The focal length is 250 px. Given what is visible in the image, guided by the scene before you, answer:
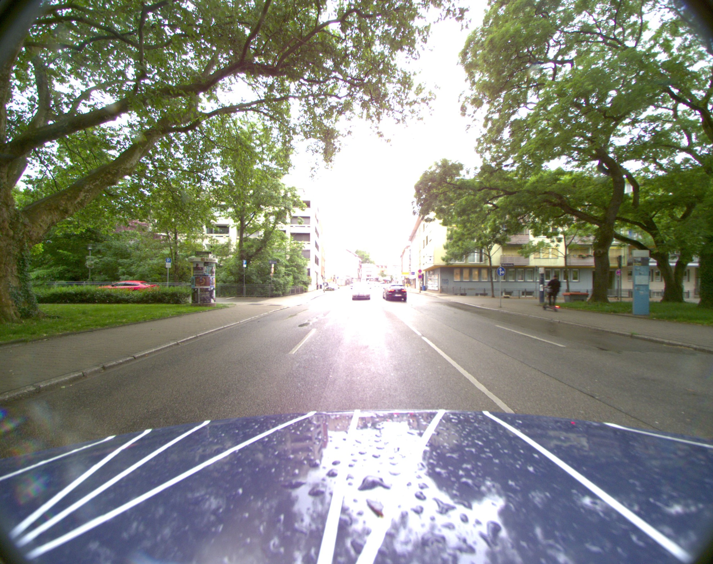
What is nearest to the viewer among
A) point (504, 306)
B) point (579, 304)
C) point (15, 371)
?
point (15, 371)

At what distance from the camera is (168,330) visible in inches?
333

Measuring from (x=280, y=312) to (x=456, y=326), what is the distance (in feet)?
31.4

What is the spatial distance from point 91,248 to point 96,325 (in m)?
22.9

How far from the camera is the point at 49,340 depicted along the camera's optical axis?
20.9 ft

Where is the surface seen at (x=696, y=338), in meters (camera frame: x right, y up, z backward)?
(9.80, -1.55, -7.25)

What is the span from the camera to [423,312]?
1334cm

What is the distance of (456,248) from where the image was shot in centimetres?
2561

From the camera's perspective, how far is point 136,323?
29.1ft

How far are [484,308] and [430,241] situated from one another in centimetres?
2267

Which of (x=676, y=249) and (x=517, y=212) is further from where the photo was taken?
(x=517, y=212)

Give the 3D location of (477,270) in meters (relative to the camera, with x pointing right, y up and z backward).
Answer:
(16.59, 1.95, -34.72)

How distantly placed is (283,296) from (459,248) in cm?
1798

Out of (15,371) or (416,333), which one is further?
(416,333)

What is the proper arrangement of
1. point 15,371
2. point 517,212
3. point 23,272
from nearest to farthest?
1. point 15,371
2. point 23,272
3. point 517,212

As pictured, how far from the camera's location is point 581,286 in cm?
3514

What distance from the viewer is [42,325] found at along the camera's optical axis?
24.2 ft

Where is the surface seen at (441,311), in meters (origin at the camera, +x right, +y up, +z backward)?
(4.86, -1.51, -14.51)

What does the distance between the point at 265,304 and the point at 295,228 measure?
30.0 meters

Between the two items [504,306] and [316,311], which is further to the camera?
[504,306]

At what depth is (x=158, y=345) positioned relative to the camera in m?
6.67

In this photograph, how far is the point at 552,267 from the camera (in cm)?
3499

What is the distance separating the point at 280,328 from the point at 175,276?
77.4 ft
